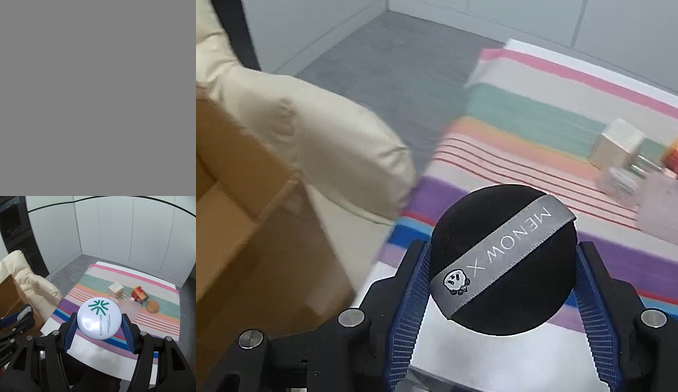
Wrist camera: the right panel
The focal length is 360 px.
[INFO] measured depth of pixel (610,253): 35 cm
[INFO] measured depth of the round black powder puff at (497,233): 12 cm
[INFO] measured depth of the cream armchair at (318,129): 38 cm
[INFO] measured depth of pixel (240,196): 38 cm
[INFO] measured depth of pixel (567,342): 30 cm
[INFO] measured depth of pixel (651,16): 96 cm
